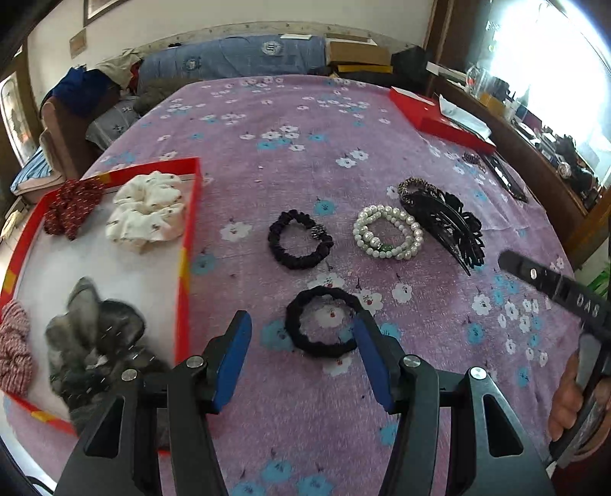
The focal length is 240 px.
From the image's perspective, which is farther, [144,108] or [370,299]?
[144,108]

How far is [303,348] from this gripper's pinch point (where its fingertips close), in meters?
0.034

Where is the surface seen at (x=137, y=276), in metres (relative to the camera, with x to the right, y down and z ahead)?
(-0.141, 0.019, 0.162)

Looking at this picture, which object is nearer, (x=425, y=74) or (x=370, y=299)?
(x=370, y=299)

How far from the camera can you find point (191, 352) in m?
0.140

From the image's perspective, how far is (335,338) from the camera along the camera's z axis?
0.518ft

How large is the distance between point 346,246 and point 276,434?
16.0 centimetres

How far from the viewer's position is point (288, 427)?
0.119 meters

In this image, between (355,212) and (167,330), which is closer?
(167,330)

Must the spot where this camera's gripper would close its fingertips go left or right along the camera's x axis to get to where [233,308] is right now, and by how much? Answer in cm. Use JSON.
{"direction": "left", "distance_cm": 5.1}

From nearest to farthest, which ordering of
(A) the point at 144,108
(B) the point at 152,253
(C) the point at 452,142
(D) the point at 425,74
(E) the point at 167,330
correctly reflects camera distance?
(E) the point at 167,330, (B) the point at 152,253, (C) the point at 452,142, (D) the point at 425,74, (A) the point at 144,108

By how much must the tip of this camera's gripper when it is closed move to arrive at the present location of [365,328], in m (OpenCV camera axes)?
(0.027, -0.003, -0.034)

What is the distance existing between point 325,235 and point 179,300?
0.127 m

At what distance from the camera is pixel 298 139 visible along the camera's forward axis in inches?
12.19

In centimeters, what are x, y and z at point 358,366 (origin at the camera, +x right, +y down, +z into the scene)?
(3.8, 7.7, 14.6)

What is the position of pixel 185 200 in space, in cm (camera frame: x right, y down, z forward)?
(-11.1, -5.1, 19.6)

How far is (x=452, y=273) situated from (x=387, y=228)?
82 millimetres

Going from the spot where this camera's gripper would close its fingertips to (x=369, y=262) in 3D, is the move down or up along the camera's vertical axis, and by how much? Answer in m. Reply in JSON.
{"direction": "up", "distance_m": 0.028}

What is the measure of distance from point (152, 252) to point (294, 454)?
19.3cm

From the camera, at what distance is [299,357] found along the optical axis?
14.7 cm

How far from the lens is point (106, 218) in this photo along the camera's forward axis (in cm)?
18.7

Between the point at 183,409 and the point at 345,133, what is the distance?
38.6cm

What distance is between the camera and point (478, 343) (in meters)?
0.157

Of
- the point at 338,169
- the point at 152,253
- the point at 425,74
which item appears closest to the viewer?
the point at 152,253

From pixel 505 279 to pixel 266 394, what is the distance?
0.916 feet

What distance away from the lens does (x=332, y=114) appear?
1.254 ft

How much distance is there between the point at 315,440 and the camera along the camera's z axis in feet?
0.377
